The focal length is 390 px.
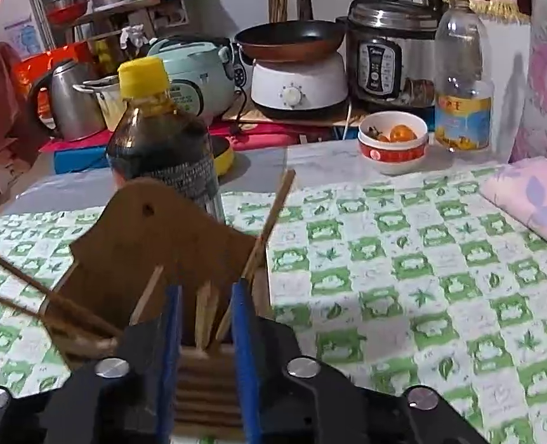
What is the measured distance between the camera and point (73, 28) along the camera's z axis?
1837 millimetres

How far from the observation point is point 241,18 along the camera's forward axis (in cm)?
216.5

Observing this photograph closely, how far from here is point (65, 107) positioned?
922mm

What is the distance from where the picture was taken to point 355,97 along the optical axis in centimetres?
86.2

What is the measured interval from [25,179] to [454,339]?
7.172ft

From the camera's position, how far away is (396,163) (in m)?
0.592

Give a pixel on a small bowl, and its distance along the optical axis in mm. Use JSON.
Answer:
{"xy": [391, 139], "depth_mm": 627}

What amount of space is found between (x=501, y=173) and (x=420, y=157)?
0.145m

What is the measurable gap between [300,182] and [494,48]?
19.86 inches

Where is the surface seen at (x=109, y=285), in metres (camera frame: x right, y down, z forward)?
(-0.120, 0.049, 0.270)

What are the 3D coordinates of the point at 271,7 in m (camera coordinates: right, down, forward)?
(0.031, -1.268, 2.082)

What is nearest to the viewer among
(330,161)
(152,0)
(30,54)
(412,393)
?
(412,393)

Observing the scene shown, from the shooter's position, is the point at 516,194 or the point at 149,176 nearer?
the point at 149,176

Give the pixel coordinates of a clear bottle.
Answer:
(462,86)

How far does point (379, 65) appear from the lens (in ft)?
2.499

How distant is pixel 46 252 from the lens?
0.524 m

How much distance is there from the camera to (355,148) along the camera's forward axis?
2.322 ft

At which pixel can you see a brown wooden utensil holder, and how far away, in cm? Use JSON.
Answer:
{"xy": [139, 244], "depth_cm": 25.2}

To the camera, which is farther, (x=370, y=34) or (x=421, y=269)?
(x=370, y=34)

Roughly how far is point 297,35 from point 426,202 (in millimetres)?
583
